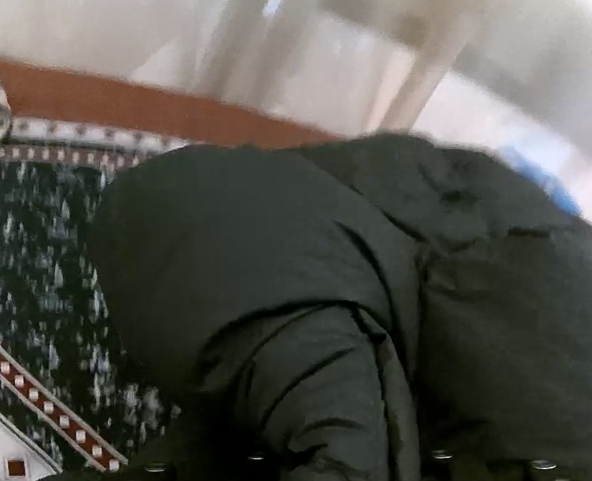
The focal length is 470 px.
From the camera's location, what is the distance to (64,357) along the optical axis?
0.677 feet

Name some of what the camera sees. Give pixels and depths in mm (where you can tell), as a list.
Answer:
- patterned cloth [15,275]: 224 mm
- dark puffy jacket [391,300]

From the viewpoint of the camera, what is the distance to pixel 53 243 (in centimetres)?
24.7

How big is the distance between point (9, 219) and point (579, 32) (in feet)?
1.907

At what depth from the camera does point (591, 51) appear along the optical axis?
45.9 cm

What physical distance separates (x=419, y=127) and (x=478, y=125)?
81 millimetres

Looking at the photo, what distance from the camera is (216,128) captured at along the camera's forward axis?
381 millimetres

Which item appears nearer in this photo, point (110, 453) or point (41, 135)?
point (110, 453)

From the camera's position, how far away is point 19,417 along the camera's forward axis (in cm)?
17.7

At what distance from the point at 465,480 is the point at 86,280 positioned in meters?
0.222

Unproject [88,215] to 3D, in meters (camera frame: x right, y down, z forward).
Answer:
(-0.128, -0.020, 0.269)

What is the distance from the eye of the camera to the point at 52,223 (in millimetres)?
256

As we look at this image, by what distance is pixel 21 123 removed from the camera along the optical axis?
297mm

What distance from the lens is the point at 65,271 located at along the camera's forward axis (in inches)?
9.38

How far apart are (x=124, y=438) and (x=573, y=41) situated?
0.583 meters

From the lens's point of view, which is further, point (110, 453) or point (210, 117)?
point (210, 117)

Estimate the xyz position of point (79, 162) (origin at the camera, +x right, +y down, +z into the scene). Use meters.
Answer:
(-0.148, -0.059, 0.296)

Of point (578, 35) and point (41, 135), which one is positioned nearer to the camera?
point (41, 135)
